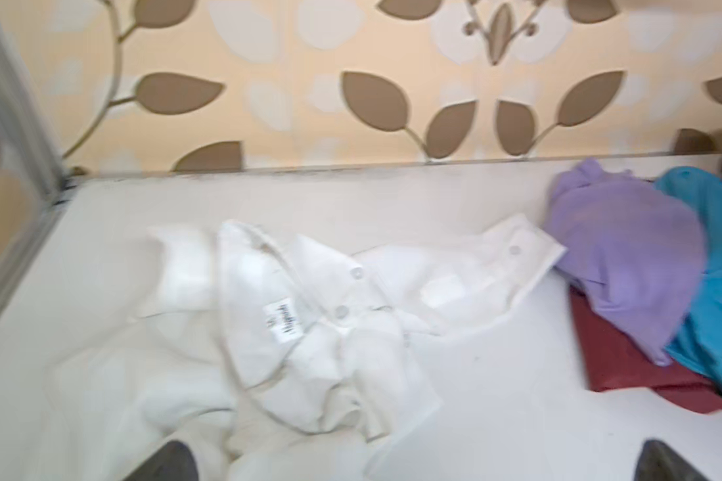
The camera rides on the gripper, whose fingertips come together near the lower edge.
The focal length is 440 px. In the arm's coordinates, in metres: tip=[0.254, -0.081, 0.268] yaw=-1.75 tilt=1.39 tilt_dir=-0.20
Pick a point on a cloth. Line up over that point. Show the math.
Cloth: at (631, 236)
Where the gripper would land: below the image
Error right in the image ≈ 0.247 m
Error up in the image ≈ 0.305 m
Image right, in the arm's axes = (cos(yaw), sin(yaw)) = (cos(-1.75), sin(-1.75)) = (-0.178, -0.984)
Image up, in the arm's axes = (-sin(yaw), cos(yaw)) = (0.984, -0.178)
Move = error right × image right + error up × image up = 0.247 × (-0.178, -0.984) + 0.305 × (0.984, -0.178) = (0.256, -0.297) m
Target = tip + move = (0.254, -0.081) + (0.256, -0.297) = (0.510, -0.378) m
Distance to move = √(0.256² + (-0.297)²) = 0.392 m
Lined up before moving (within 0.02 m)? 0.392 ≥ 0.02, so no
